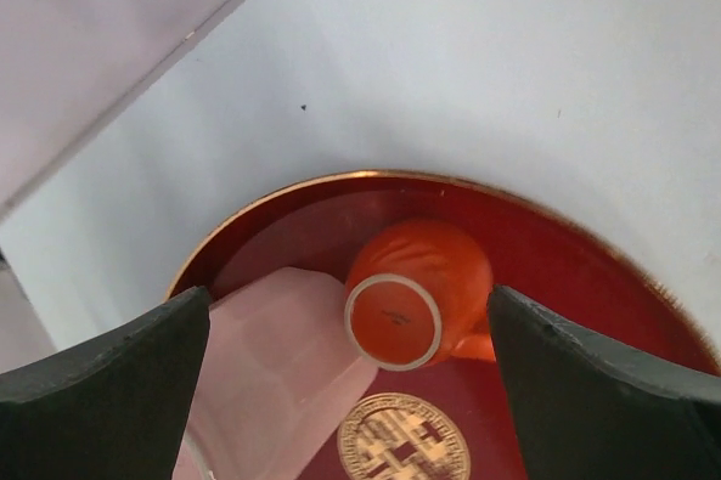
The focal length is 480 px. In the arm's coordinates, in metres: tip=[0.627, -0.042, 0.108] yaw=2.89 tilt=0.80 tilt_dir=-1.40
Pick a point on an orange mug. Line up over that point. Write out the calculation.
Orange mug: pixel (418, 284)
Where the gripper would land: (381, 273)
Error right in the image ≈ 0.013 m
Error up in the image ≈ -0.003 m
Image right, in the arm's axes = (cos(yaw), sin(yaw)) = (cos(2.89), sin(2.89)) = (-0.969, 0.249)
Image up, in the arm's axes = (-sin(yaw), cos(yaw)) = (-0.249, -0.969)
Move = error right · image right + error up · image up = 0.013 · (-0.969, 0.249) + (-0.003) · (-0.249, -0.969) = (-0.012, 0.006) m
New position = tip + move = (0.627, -0.042) + (-0.012, 0.006) = (0.615, -0.036) m
Distance to move = √((-0.012)² + 0.006²) = 0.013 m
Lined up already (within 0.02 m)? 0.013 < 0.02, so yes
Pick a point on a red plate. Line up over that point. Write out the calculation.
Red plate: pixel (400, 467)
Where the gripper would land: (381, 273)
Error right in the image ≈ -0.009 m (measured parallel to the ground, though from here the point appears right of the landing spot)
Error up in the image ≈ -0.120 m
Image right, in the arm's axes = (cos(yaw), sin(yaw)) = (cos(2.89), sin(2.89)) = (-0.969, 0.249)
Image up, in the arm's axes = (-sin(yaw), cos(yaw)) = (-0.249, -0.969)
Move = error right · image right + error up · image up = -0.009 · (-0.969, 0.249) + (-0.120) · (-0.249, -0.969) = (0.039, 0.114) m
New position = tip + move = (0.627, -0.042) + (0.039, 0.114) = (0.666, 0.072) m
Distance to move = √(0.039² + 0.114²) = 0.120 m
Lined up already (within 0.02 m)? 0.120 ≥ 0.02, so no
